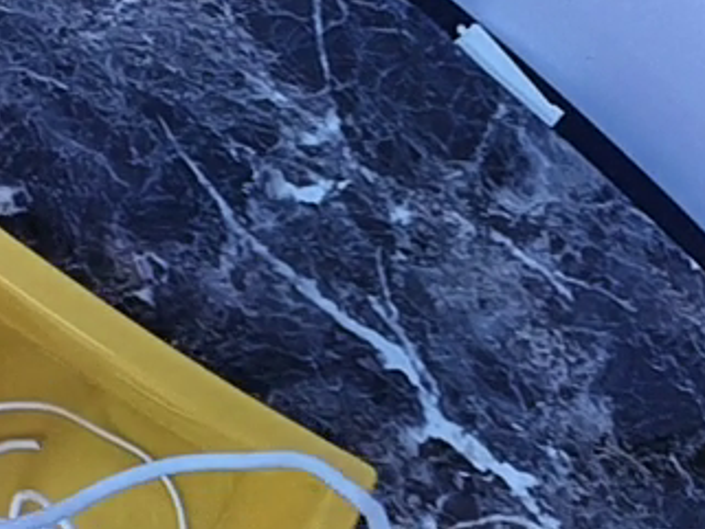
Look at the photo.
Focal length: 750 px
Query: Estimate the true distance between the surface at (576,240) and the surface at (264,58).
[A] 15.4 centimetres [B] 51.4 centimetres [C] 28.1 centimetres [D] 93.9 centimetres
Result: A
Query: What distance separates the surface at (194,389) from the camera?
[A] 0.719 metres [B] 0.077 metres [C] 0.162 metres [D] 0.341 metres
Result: C
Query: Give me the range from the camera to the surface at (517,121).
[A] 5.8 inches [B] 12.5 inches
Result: B
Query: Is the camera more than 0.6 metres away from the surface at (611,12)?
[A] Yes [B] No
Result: B
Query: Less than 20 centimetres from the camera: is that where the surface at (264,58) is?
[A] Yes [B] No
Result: B
